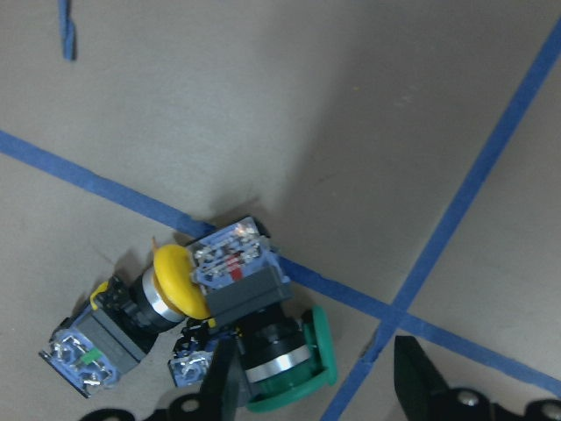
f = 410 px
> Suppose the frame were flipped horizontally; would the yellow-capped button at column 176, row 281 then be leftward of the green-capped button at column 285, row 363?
no
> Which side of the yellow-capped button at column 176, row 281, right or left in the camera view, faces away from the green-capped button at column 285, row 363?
left
